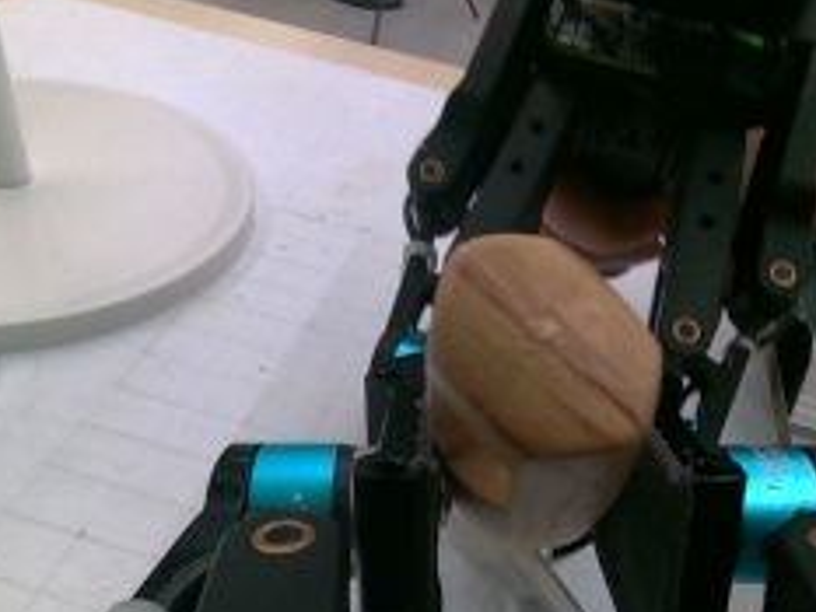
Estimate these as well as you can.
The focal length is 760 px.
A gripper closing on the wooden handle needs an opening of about 2.9 cm.
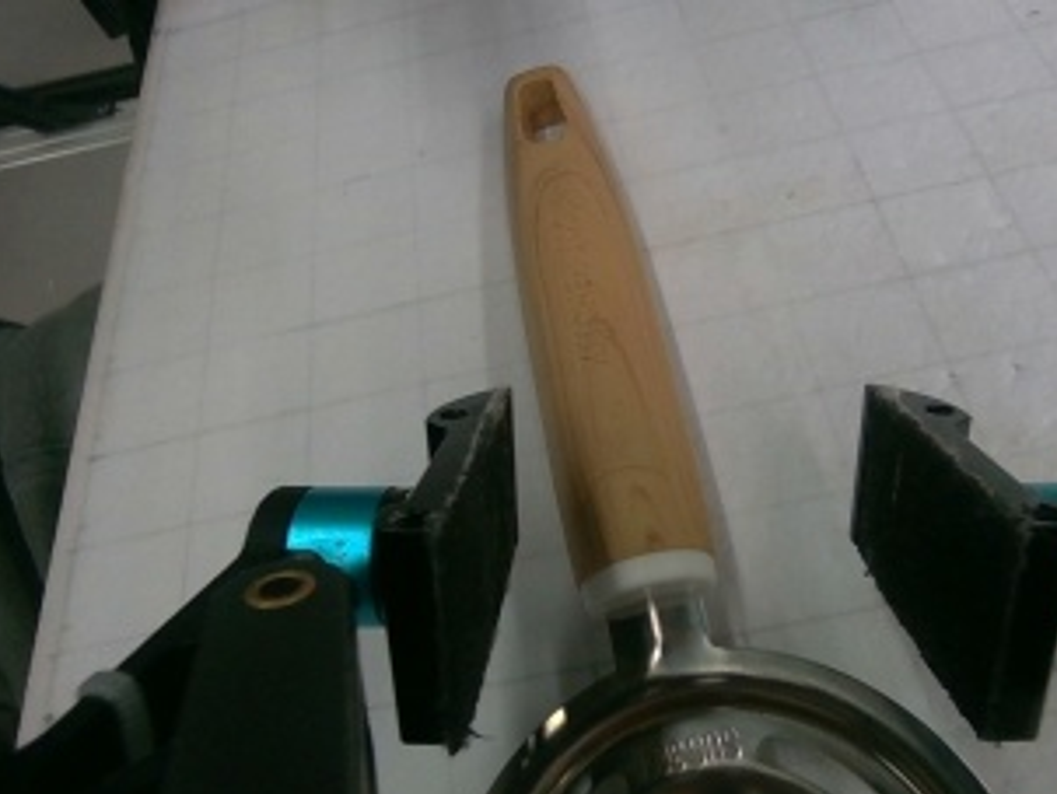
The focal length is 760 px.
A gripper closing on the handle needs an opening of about 2.2 cm.
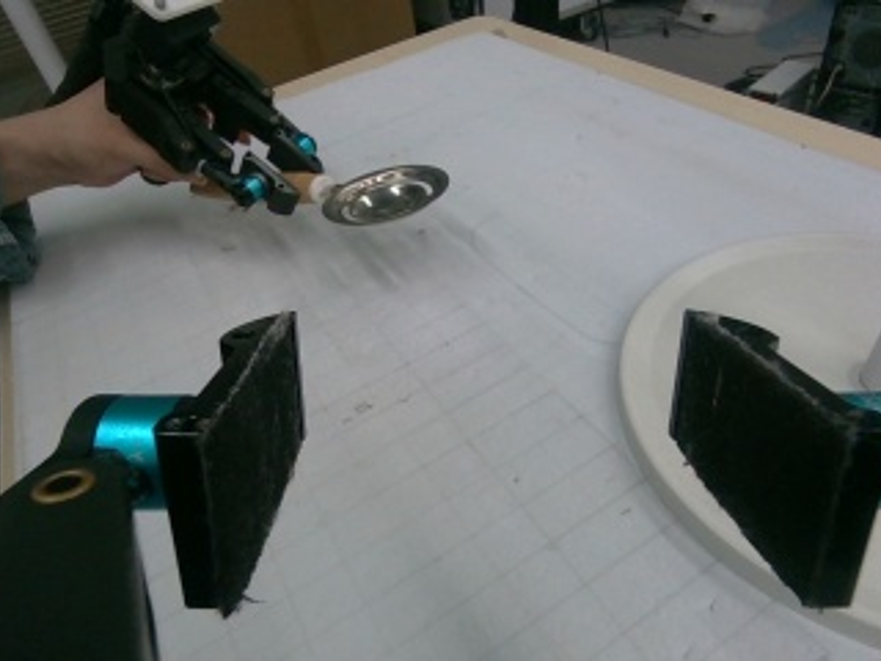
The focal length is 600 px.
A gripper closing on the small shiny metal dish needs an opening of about 2.9 cm.
